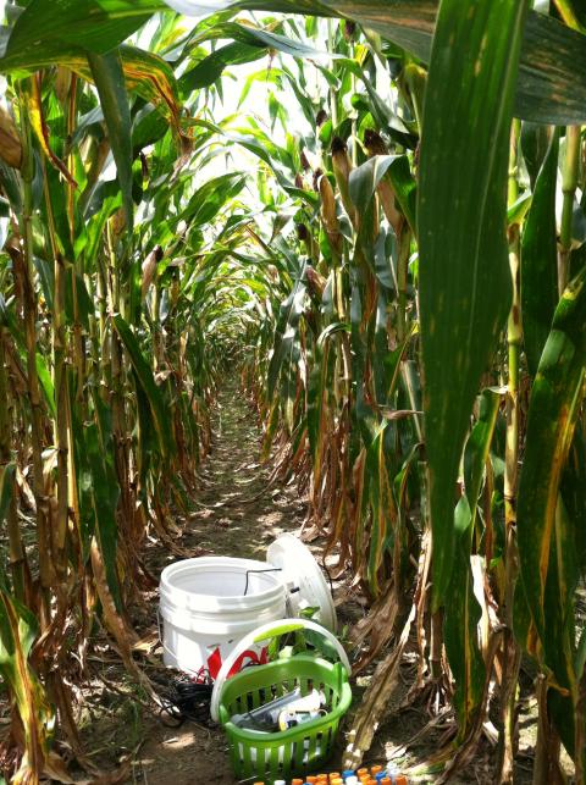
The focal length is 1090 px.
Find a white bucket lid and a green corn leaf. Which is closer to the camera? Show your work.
White bucket lid: pixel (303, 578), depth ≈ 284.0 cm
Green corn leaf: pixel (462, 575), depth ≈ 199.0 cm
Compare the depths: 199.0 < 284.0
Closer: green corn leaf
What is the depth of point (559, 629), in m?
1.737
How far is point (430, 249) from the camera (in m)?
1.218
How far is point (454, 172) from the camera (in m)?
1.223
